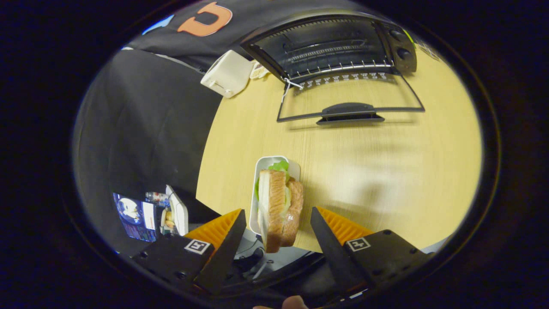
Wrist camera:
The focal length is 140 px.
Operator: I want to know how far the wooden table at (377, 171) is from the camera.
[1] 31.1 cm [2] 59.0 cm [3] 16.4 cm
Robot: 3
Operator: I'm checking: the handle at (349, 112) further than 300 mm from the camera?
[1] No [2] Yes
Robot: 1
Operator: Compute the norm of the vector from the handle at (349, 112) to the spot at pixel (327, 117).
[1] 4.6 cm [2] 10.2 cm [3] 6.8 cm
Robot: 1
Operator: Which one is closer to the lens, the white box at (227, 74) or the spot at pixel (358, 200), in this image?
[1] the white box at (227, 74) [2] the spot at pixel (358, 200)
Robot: 2
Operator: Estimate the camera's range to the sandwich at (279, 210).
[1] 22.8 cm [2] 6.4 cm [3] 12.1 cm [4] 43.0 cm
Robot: 3
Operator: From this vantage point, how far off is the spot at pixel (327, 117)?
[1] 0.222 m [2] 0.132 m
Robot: 1
